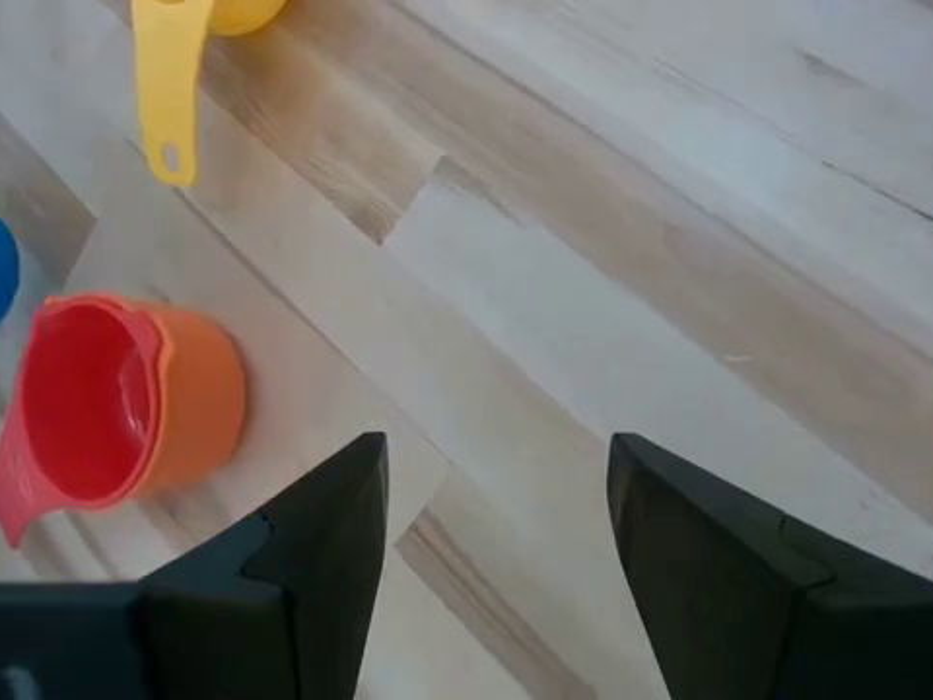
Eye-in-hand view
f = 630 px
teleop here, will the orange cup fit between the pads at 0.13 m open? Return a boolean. True
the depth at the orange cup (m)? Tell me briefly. 0.292 m or so.
